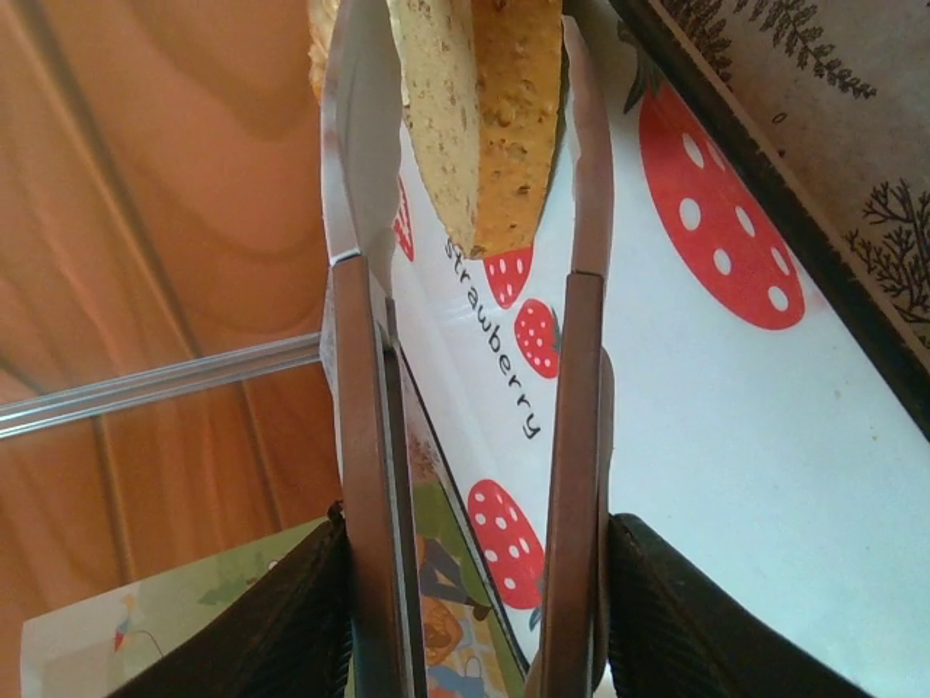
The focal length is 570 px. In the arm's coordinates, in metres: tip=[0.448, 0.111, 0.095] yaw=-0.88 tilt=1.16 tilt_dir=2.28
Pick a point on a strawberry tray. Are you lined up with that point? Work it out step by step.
Strawberry tray: pixel (756, 436)
Going straight down, the gripper lands at: (804, 428)
Error right in the picture ≈ -0.011 m
Error up in the picture ≈ -0.009 m
Picture right, in the arm's axes = (cos(yaw), sin(yaw)) = (cos(-0.88), sin(-0.88)) = (0.637, -0.771)
Picture up, in the arm's axes = (-sin(yaw), cos(yaw)) = (0.771, 0.637)
Move = error right * picture right + error up * picture up = -0.011 * (0.637, -0.771) + (-0.009) * (0.771, 0.637) = (-0.014, 0.003) m
Target = tip + move = (0.448, 0.111) + (-0.014, 0.003) = (0.434, 0.114) m
Distance to move = sqrt((-0.014)^2 + 0.003^2) = 0.014 m
Lined up (within 0.02 m)? 0.014 < 0.02, so yes
